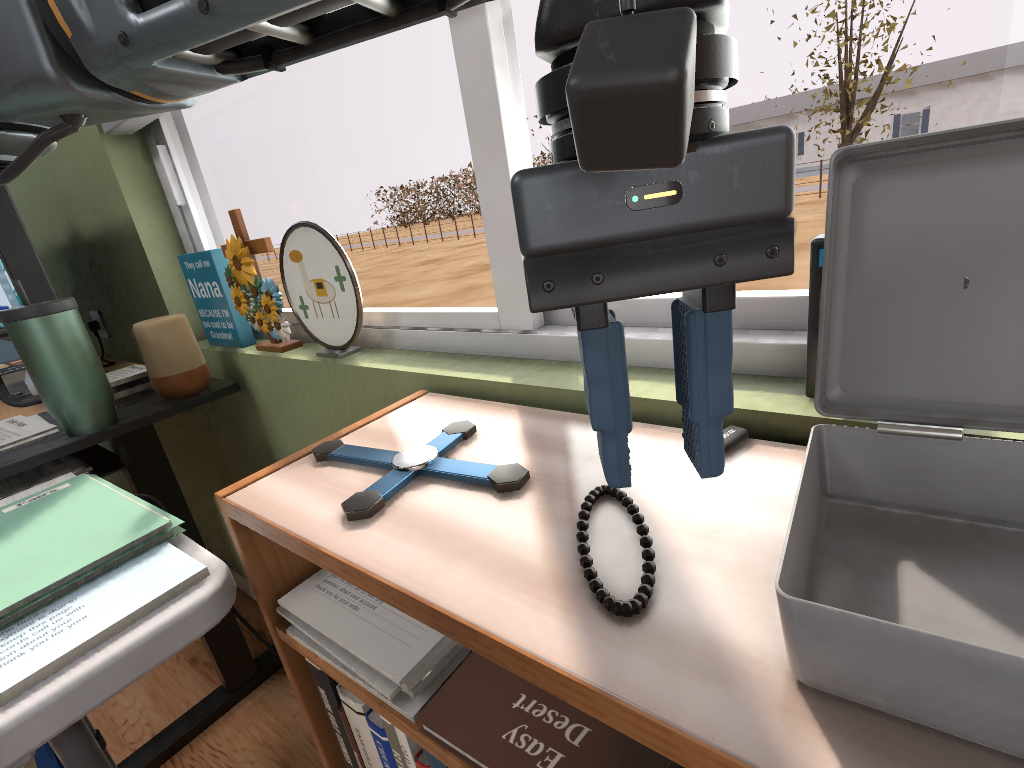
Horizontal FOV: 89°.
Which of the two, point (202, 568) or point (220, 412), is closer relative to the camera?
point (202, 568)

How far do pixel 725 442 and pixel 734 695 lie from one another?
225 mm

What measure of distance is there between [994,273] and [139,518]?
782 mm

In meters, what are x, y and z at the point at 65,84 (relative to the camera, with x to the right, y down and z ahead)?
(-0.205, -0.138, 0.238)

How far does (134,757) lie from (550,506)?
4.295 feet

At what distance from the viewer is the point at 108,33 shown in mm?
223

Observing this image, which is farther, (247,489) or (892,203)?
(247,489)

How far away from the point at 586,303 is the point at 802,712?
19.5 centimetres

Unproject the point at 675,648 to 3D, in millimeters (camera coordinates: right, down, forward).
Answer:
(81, 131, 257)

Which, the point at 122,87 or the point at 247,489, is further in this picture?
the point at 247,489

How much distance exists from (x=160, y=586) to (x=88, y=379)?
0.554 metres

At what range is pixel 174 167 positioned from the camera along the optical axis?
3.611ft

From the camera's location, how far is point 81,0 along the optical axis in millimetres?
220

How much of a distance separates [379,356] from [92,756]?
21.53 inches

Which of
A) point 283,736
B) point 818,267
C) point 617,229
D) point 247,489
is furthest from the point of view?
point 283,736

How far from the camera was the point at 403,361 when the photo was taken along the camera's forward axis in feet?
2.535

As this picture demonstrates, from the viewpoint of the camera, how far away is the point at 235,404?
3.746 ft

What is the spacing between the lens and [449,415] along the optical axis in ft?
1.952

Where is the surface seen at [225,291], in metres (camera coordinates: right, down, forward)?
(-0.571, -0.184, 1.032)

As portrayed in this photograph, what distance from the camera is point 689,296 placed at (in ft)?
0.702

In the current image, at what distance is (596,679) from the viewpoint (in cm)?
24.8

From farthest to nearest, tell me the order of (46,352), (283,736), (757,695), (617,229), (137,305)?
(137,305) → (283,736) → (46,352) → (757,695) → (617,229)

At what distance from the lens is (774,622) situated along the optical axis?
262 millimetres
